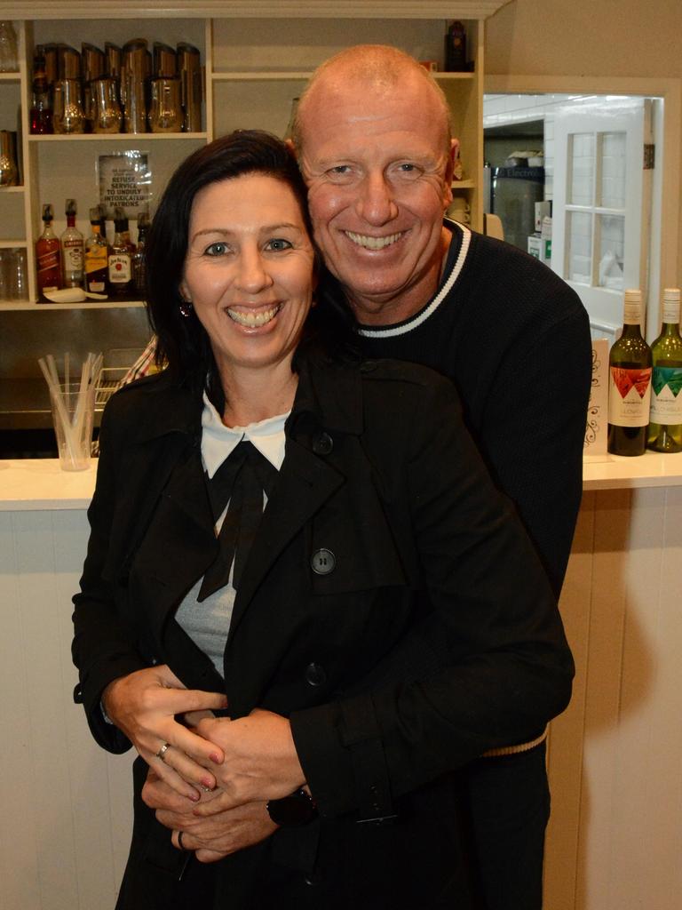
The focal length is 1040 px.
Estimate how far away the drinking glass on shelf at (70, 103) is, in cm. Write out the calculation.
Opposite edges: (66, 79), (69, 134)
Real size ≈ 22.1 cm
Apparent size = √((69 - 66)² + (134 - 79)²) = 55 px
Depth = focal length · real size / apparent size = 1040 · 22.1 / 55 = 417.9 cm
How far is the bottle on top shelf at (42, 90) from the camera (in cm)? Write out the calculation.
Opposite edges: (41, 46), (41, 134)
Real size ≈ 35.5 cm
Apparent size = 134 - 46 = 88 px
Depth = focal length · real size / apparent size = 1040 · 35.5 / 88 = 419.5 cm
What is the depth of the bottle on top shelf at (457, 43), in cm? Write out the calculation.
Opposite edges: (456, 20), (455, 72)
Real size ≈ 21.4 cm
Apparent size = √((456 - 455)² + (72 - 20)²) = 52 px
Depth = focal length · real size / apparent size = 1040 · 21.4 / 52 = 428.0 cm
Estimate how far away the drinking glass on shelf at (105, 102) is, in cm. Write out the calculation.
Opposite edges: (102, 78), (107, 134)
Real size ≈ 22.4 cm
Apparent size = √((107 - 102)² + (134 - 78)²) = 56 px
Depth = focal length · real size / apparent size = 1040 · 22.4 / 56 = 416.0 cm
